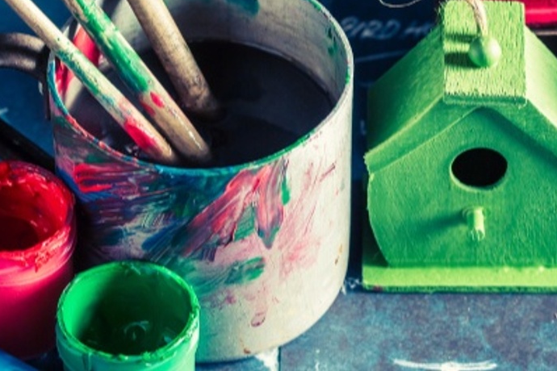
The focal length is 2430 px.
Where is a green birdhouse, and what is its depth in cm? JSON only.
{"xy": [479, 164], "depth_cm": 74.5}
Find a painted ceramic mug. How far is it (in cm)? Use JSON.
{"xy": [228, 206], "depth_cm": 66.7}
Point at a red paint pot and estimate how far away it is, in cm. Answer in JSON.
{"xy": [5, 252], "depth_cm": 67.3}
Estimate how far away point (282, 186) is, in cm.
67.0
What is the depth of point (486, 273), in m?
0.740
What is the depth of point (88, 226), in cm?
68.6
